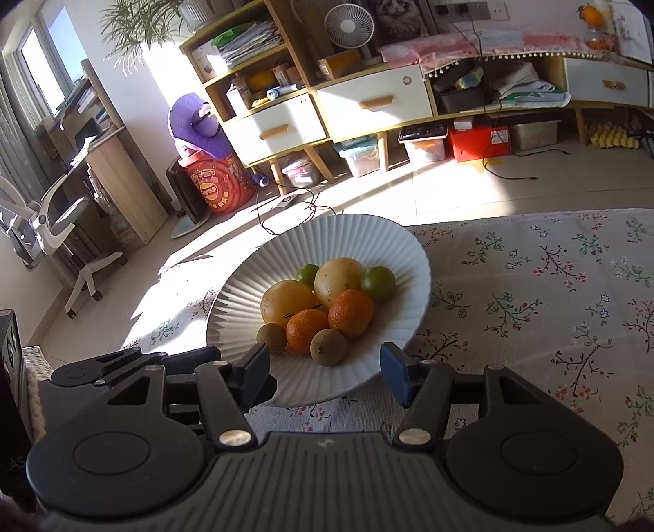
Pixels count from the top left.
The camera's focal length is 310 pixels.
Would you advise leaving a bigger empty area for the piled fruit at (314, 313) than for the orange at (350, 313) on a desk?
Yes
At the same range, which of the orange at (350, 313) or the piled fruit at (314, 313) would return more points to a depth camera?
The piled fruit
